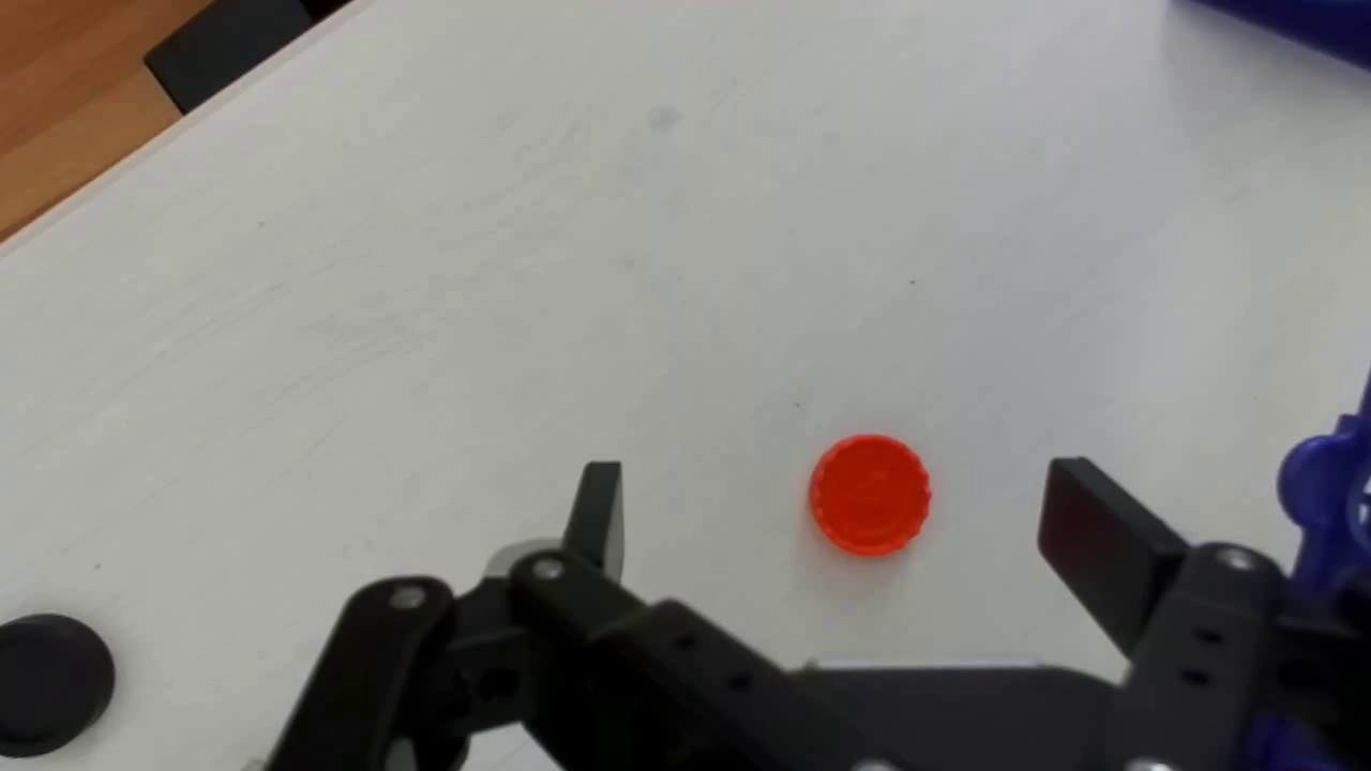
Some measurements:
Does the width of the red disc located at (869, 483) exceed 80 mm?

No.

